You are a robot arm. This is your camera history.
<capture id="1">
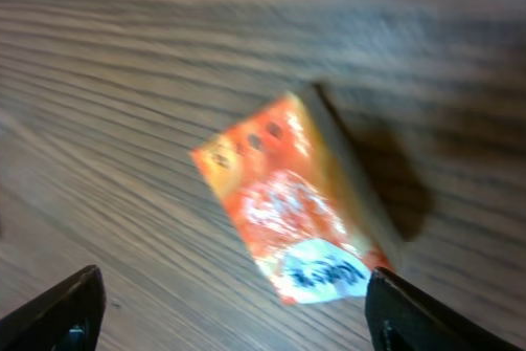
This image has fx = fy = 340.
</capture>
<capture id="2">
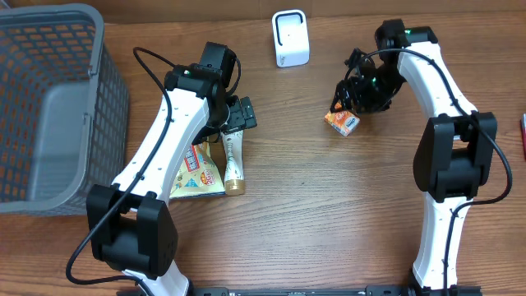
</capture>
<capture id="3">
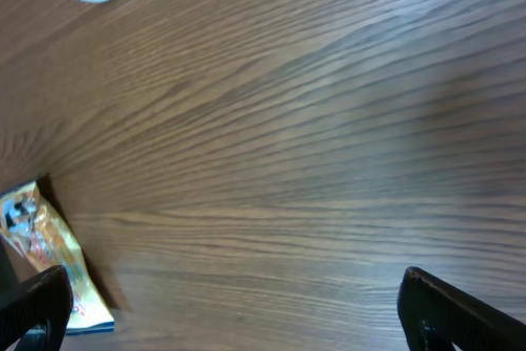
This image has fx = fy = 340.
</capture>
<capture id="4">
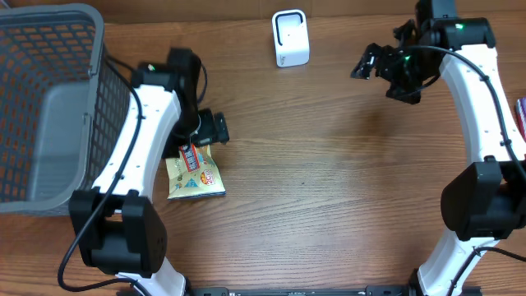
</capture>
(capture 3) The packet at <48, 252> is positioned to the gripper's left.
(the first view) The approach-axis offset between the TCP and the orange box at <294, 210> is 1 inch.
